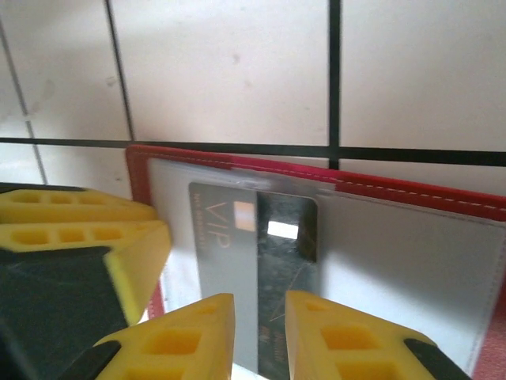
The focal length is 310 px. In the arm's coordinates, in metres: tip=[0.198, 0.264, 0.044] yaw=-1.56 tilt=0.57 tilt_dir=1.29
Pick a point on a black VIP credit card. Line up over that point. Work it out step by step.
Black VIP credit card: at (255, 237)
Where the gripper would land: (293, 271)
Error right in the picture: about -0.015 m
Error up in the picture: about 0.011 m
Picture right, in the arm's axes = (cos(yaw), sin(yaw)) = (cos(-1.56), sin(-1.56)) = (0.011, -1.000)
Picture up, in the arm's axes = (-sin(yaw), cos(yaw)) = (1.000, 0.011)
Move = error right * picture right + error up * picture up = -0.015 * (0.011, -1.000) + 0.011 * (1.000, 0.011) = (0.011, 0.015) m
New position = tip + move = (0.198, 0.264) + (0.011, 0.015) = (0.209, 0.279) m
Length of the move = sqrt(0.011^2 + 0.015^2) = 0.019 m
Lined up before moving (within 0.02 m)? 0.019 < 0.02, so yes
